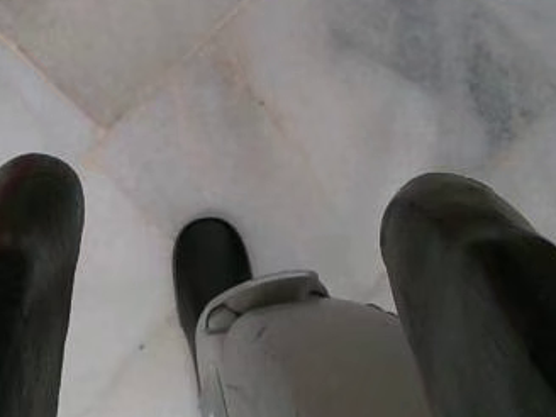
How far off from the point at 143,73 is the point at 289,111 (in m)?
0.139

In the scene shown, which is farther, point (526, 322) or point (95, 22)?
point (95, 22)

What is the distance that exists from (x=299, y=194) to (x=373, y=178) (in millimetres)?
70

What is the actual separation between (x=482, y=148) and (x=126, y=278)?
35.0 centimetres

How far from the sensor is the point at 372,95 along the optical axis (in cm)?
65.3

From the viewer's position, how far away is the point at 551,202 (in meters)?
0.679

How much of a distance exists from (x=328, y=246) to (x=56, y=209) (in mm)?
566

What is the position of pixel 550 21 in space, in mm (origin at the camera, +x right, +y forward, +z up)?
(253, 675, 177)

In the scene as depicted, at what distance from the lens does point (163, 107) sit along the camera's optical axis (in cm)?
62.7

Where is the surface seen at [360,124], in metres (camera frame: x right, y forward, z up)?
(0.074, 0.652, 0.078)

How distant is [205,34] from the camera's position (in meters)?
0.631

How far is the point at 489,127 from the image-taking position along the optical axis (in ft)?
2.194

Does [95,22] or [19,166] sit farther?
[95,22]

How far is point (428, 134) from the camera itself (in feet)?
2.167

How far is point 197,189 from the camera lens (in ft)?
2.075

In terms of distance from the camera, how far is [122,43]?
62.2cm

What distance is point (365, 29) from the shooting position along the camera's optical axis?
0.651 m

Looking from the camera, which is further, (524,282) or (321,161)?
(321,161)

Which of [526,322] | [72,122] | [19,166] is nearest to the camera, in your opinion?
[526,322]

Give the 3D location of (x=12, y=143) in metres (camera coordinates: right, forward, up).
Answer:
(-0.244, 0.611, 0.060)

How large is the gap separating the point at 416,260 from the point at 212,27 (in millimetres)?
568

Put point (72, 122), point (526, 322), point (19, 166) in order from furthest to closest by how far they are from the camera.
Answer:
point (72, 122) > point (19, 166) > point (526, 322)

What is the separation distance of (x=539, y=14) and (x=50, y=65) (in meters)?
0.461
